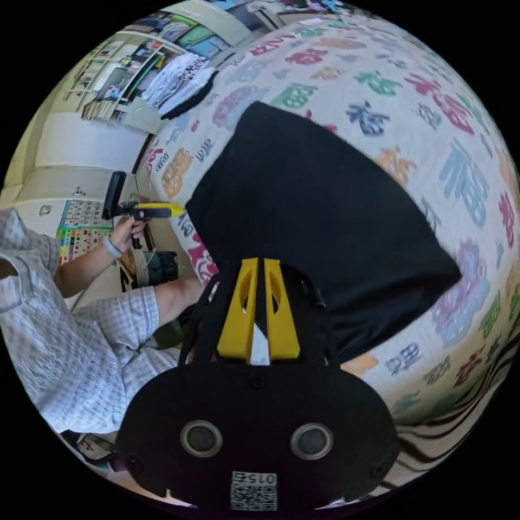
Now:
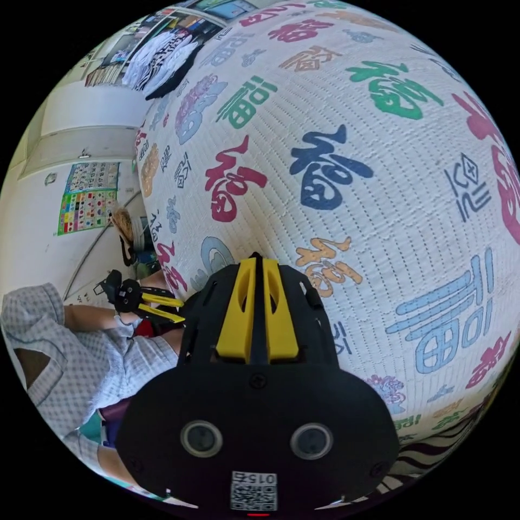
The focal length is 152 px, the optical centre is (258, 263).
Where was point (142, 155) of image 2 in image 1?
[161, 165]
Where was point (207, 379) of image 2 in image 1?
on the gripper
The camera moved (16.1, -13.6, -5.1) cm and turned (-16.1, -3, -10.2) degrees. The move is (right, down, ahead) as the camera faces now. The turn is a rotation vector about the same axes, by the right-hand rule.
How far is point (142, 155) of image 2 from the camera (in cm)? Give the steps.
In image 1: (161, 165)
Lens distortion: too large to triangulate
Depth ≈ 38.2 cm
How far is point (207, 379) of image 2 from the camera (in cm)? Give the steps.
In image 1: it moves with the camera, so can't triangulate
Depth ≈ 4.3 cm
